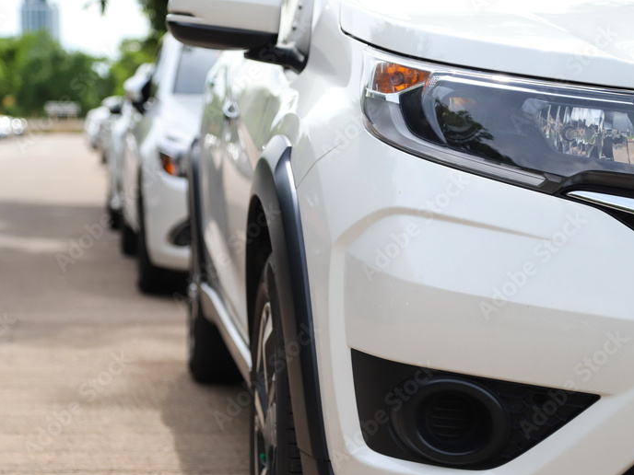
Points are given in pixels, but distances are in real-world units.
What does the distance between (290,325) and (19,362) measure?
3251 millimetres

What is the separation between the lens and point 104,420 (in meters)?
4.09

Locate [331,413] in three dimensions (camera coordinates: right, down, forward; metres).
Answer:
(0.03, 0.33, 1.92)

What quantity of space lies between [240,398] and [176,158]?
223 cm

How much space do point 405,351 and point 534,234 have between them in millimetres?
301

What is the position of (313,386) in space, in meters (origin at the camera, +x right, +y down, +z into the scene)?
(-0.01, 0.29, 1.97)

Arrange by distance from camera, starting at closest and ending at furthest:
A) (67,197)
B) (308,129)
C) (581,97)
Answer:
(581,97) → (308,129) → (67,197)

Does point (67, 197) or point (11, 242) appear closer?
point (11, 242)

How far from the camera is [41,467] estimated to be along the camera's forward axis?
350cm

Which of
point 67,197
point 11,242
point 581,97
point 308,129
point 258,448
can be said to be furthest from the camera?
point 67,197

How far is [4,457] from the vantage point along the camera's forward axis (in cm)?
359

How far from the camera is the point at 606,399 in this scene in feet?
5.70

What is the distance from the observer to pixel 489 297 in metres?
1.75

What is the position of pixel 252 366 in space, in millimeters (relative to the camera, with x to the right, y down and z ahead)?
(-173, 344, 2726)

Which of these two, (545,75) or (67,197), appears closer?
(545,75)

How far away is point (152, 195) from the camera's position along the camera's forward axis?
6.36 meters

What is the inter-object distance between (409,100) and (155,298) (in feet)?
17.2

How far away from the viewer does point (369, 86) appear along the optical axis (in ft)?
6.71

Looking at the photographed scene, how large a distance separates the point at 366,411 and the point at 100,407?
8.56 ft

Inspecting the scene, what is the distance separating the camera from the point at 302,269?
2.07 meters

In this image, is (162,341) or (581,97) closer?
(581,97)

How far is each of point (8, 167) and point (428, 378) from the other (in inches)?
1048

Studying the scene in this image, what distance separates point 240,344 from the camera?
3127mm
